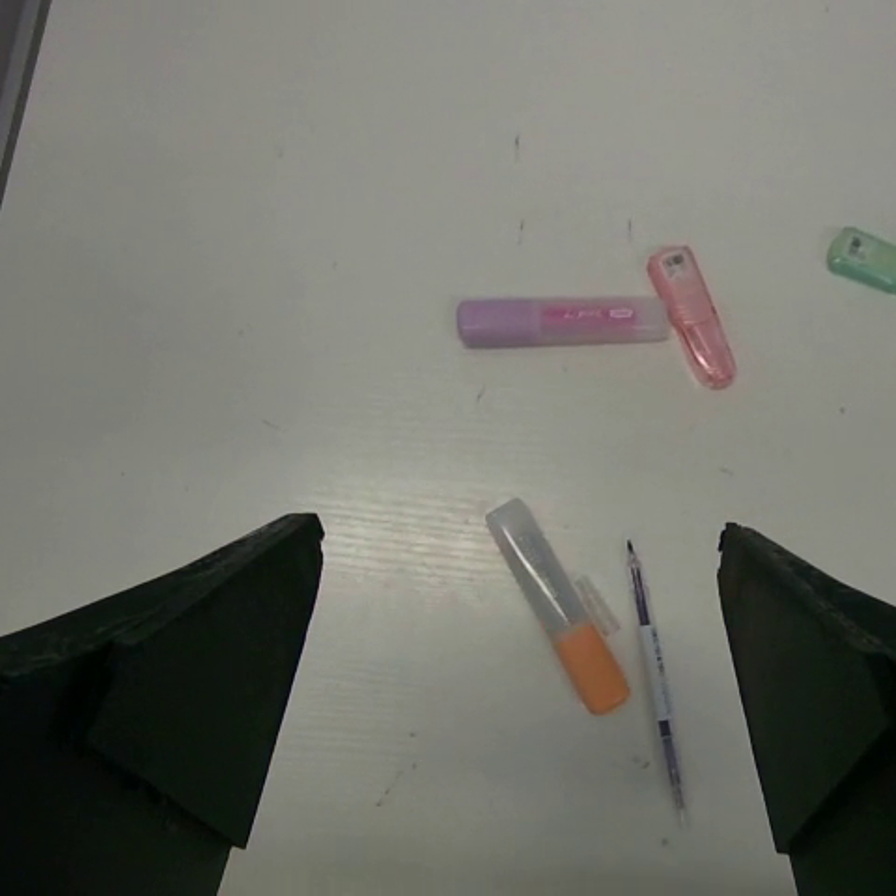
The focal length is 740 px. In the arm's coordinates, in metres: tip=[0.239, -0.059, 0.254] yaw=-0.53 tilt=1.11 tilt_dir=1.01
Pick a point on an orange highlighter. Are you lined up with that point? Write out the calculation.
Orange highlighter: pixel (560, 605)
Where the gripper would land if it went straight down: (508, 591)
Error right in the picture ≈ 0.027 m
Error up in the picture ≈ -0.008 m
Picture right, in the arm's axes = (cos(yaw), sin(yaw)) = (cos(-0.53), sin(-0.53)) = (0.863, -0.506)
Picture up, in the arm's axes = (-sin(yaw), cos(yaw)) = (0.506, 0.863)
Move = error right × picture right + error up × picture up = 0.027 × (0.863, -0.506) + (-0.008) × (0.506, 0.863) = (0.019, -0.021) m
Goal = tip + move = (0.239, -0.059) + (0.019, -0.021) = (0.258, -0.080) m
Distance to move = √(0.019² + (-0.021)²) = 0.028 m
Lined up (within 0.02 m)? 0.028 ≥ 0.02, so no
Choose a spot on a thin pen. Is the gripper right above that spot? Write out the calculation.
Thin pen: pixel (654, 678)
Where the gripper would land if it went straight down: (508, 591)
Error right in the picture ≈ 0.076 m
Error up in the picture ≈ -0.045 m
Picture right, in the arm's axes = (cos(yaw), sin(yaw)) = (cos(-0.53), sin(-0.53)) = (0.863, -0.506)
Picture up, in the arm's axes = (-sin(yaw), cos(yaw)) = (0.506, 0.863)
Move = error right × picture right + error up × picture up = 0.076 × (0.863, -0.506) + (-0.045) × (0.506, 0.863) = (0.043, -0.077) m
Goal = tip + move = (0.239, -0.059) + (0.043, -0.077) = (0.282, -0.136) m
Distance to move = √(0.043² + (-0.077)²) = 0.088 m
Lined up (within 0.02 m)? 0.088 ≥ 0.02, so no
